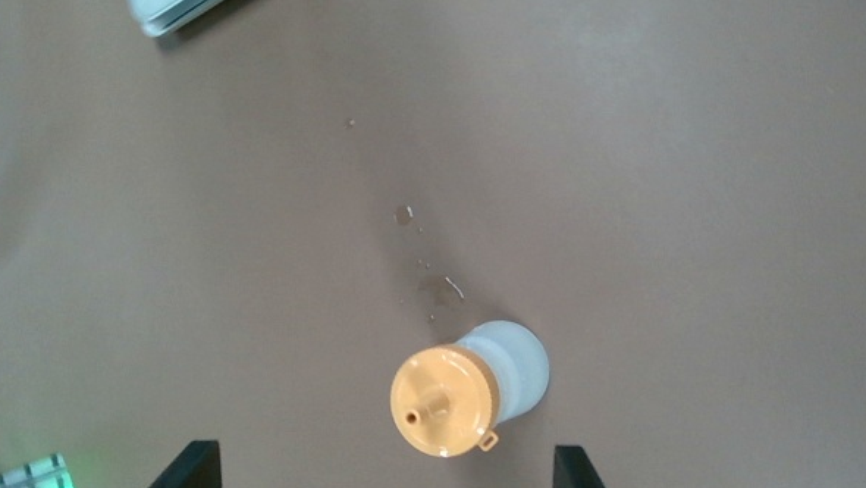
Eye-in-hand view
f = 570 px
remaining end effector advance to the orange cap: 0.110 m
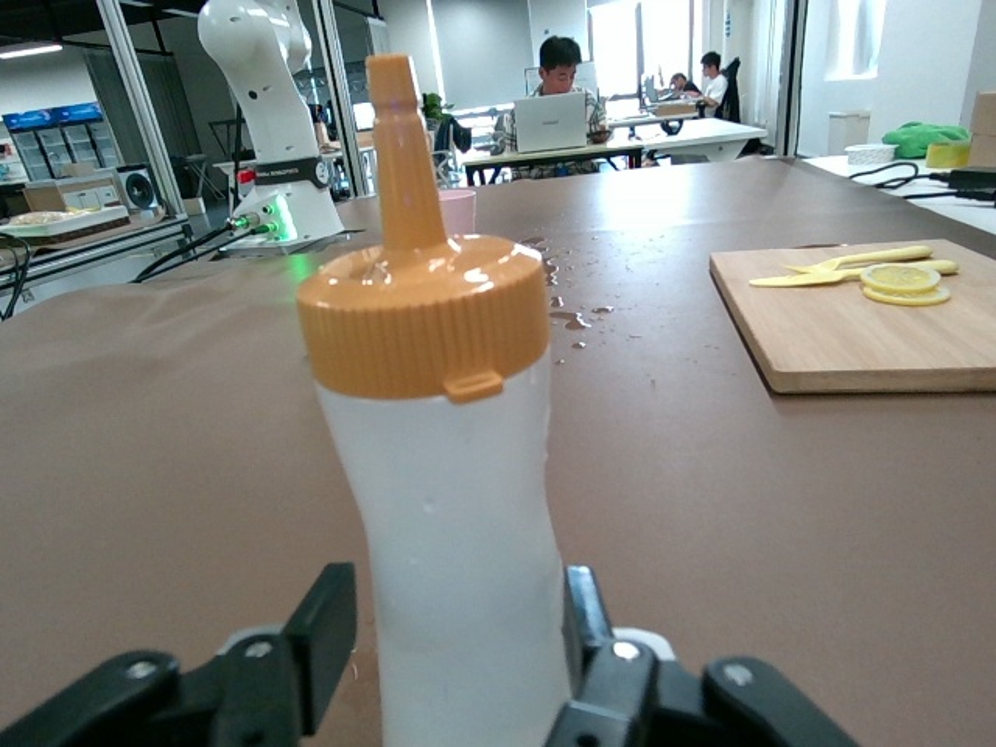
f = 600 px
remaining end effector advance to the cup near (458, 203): 0.402 m
